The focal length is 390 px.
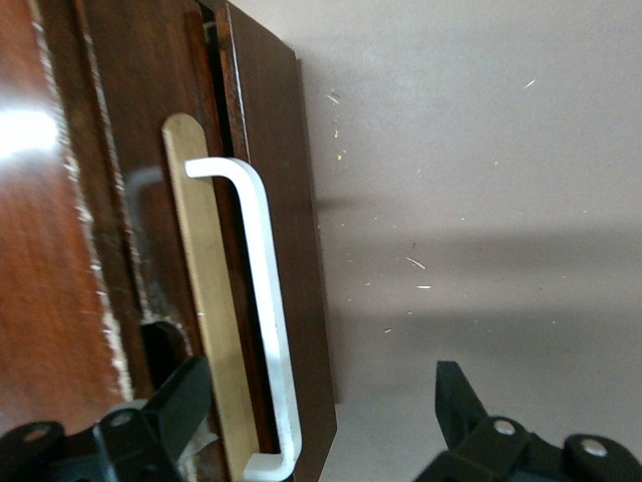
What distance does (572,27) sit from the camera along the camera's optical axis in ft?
0.823

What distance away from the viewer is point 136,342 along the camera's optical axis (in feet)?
0.486

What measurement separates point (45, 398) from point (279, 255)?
0.436 feet

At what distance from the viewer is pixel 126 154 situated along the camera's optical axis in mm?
146

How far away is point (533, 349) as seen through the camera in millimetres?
305

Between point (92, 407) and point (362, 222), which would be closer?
point (92, 407)

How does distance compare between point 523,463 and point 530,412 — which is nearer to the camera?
point 523,463

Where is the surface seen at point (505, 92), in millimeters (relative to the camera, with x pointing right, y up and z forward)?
(126, 106, 269)

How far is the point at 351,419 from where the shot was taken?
0.363 m

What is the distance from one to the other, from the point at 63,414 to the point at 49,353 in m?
0.027

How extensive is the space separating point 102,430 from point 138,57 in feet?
0.443

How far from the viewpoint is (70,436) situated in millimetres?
110

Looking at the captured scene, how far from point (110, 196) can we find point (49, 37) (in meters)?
0.052

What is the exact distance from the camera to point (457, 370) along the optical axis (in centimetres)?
13.9

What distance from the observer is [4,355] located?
0.157 meters

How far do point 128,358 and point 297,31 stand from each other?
0.858ft

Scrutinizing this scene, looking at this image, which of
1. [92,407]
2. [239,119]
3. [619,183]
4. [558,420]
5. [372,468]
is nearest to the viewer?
[92,407]

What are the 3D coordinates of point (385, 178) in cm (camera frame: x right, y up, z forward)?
(4.8, 5.2, 30.4)

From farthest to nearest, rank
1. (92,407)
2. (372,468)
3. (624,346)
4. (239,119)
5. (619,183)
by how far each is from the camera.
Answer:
1. (372,468)
2. (624,346)
3. (619,183)
4. (239,119)
5. (92,407)

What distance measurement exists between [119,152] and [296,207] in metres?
0.147

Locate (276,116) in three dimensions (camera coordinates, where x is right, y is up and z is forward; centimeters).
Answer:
(-3.1, 8.2, 24.8)

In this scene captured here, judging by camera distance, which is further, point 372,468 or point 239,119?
point 372,468

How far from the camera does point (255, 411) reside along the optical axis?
8.52 inches
